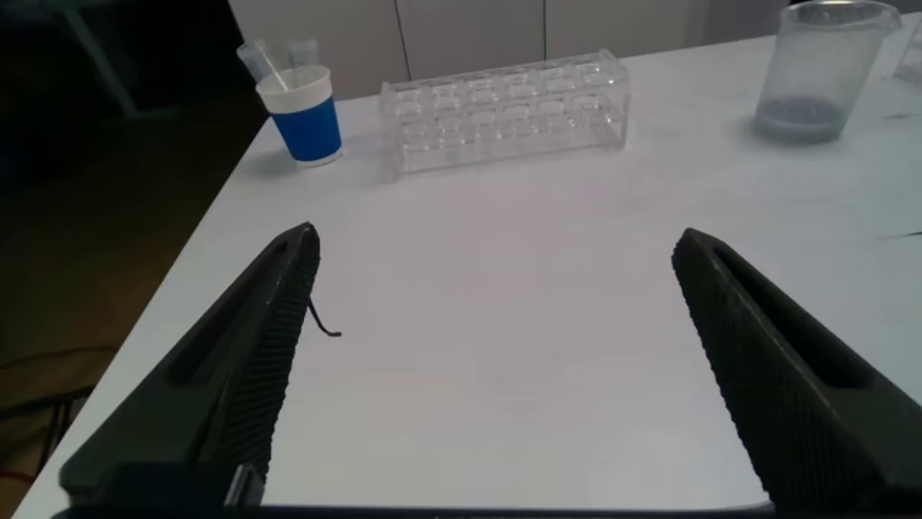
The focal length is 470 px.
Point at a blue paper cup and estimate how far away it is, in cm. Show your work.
Position in the image: (303, 110)
Endpoints: (291, 70), (307, 165)
Size in pixels = √((307 - 291)² + (165 - 70)²) = 96 px
Real size ≈ 10.1 cm
Distance from the camera = focal length · real size / size in pixels = 470 · 10.1 / 96 = 49.4 cm
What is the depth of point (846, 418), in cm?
6.7
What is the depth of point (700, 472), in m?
0.231
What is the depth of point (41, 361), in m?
1.484
